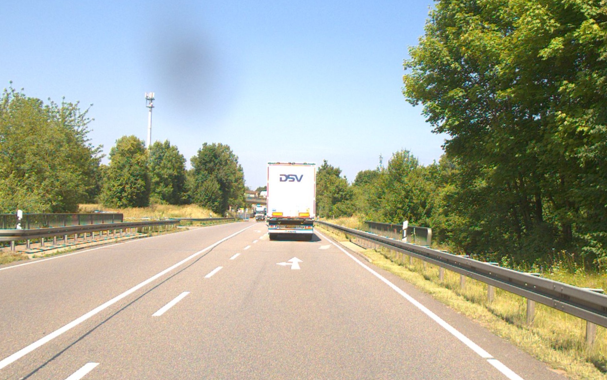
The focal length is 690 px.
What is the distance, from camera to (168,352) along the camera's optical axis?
7.36m

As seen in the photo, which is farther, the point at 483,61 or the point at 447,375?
the point at 483,61

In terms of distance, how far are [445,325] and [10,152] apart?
35.3 meters

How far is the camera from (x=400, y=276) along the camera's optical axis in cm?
1646

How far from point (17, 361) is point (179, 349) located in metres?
1.63

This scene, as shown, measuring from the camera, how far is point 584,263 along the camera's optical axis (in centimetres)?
1725

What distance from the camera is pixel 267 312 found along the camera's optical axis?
413 inches

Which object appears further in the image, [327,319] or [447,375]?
[327,319]

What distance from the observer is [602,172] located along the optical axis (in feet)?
52.3

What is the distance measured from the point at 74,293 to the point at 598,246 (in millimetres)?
11271

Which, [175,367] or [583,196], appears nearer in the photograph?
[175,367]

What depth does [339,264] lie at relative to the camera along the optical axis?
20.5 meters

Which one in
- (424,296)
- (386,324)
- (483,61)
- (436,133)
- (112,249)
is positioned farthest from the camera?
(436,133)

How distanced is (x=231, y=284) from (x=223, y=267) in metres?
4.13

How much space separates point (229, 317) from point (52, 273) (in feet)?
25.8

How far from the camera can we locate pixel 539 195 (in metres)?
21.1

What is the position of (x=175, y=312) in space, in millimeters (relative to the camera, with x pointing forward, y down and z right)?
(10224, 1737, -1896)

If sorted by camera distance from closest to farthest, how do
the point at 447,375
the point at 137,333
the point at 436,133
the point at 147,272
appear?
the point at 447,375, the point at 137,333, the point at 147,272, the point at 436,133

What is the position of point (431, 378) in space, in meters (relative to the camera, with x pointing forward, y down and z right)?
(6.45, 1.69, 1.20)

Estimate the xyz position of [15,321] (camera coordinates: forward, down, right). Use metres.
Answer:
(9.26, 1.68, -3.86)

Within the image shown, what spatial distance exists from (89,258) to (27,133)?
952 inches

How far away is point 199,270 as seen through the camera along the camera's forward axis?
17.4 metres

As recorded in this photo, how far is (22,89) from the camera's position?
4413 centimetres
